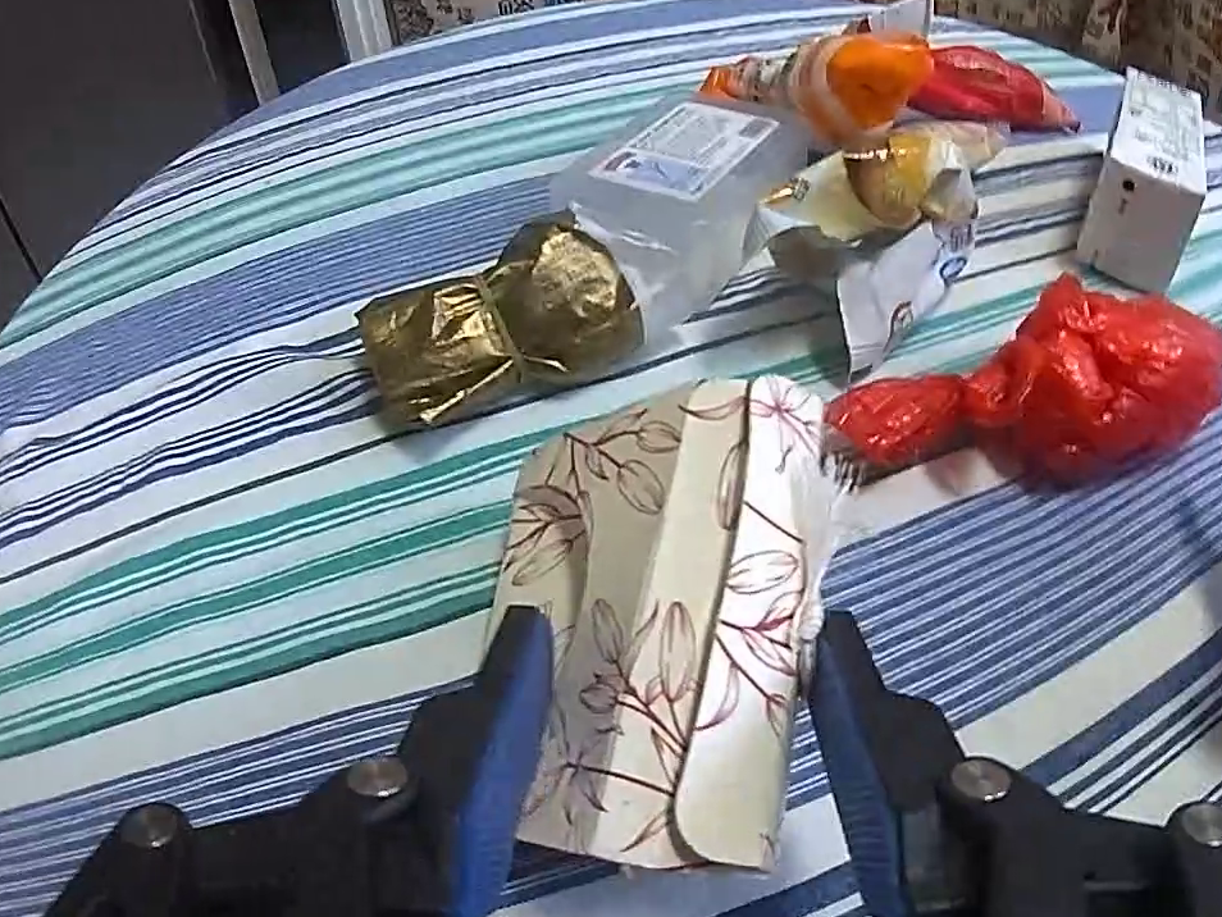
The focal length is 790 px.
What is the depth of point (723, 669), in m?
0.112
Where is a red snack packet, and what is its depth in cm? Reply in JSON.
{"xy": [976, 85], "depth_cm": 31.7}
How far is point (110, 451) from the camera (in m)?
0.220
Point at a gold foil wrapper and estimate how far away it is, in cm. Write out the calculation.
Position in the image: (548, 315)
Endpoints: (380, 387), (618, 268)
Apparent size = √((618 - 380)² + (387 - 268)²) = 266 px
True size ≈ 7.6 cm
Distance from the camera = focal length × true size / apparent size = 790 × 7.6 / 266 = 22.6 cm
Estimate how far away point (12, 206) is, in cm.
80.7
